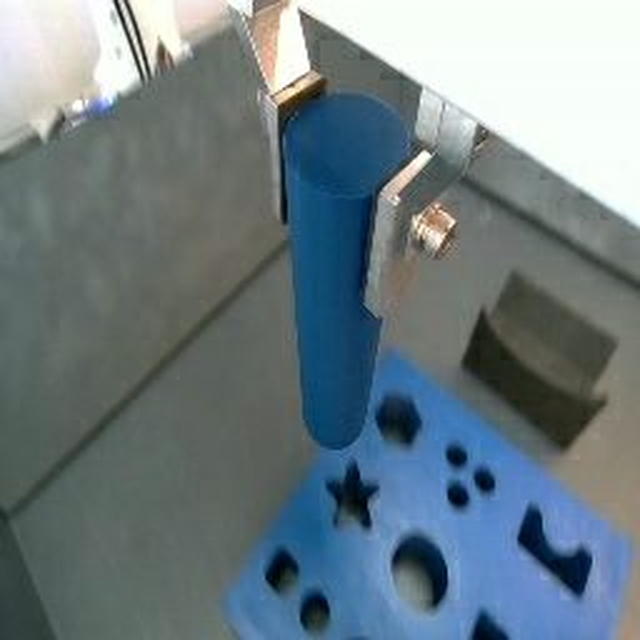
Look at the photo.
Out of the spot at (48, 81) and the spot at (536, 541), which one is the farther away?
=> the spot at (48, 81)
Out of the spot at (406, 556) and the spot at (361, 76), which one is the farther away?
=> the spot at (361, 76)
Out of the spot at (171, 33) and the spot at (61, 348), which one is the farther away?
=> the spot at (171, 33)
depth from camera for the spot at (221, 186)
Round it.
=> 0.48 m
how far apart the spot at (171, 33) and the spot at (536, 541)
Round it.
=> 0.63 m
